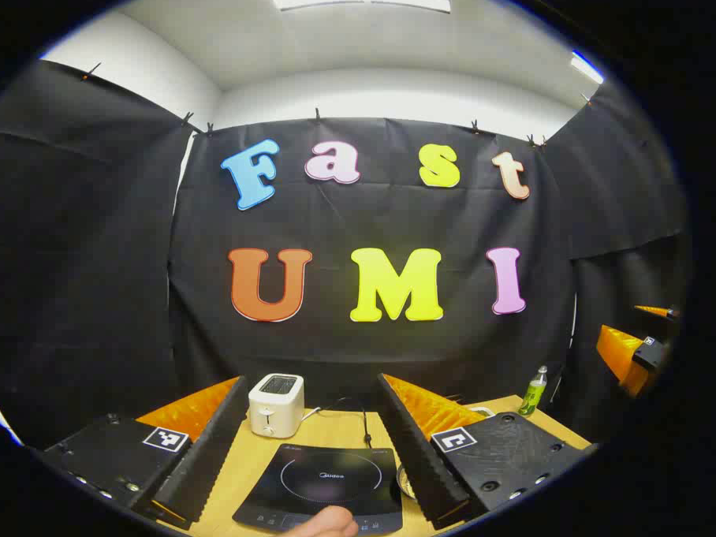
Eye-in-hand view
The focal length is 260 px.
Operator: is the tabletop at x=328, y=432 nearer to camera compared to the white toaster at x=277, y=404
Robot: No.
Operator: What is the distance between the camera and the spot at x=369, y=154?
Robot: 100cm.
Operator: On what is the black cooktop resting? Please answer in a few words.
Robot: On the light wooden table
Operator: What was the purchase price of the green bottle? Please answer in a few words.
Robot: Cannot be determined from the photo
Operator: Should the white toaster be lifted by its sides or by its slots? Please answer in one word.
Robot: Sides
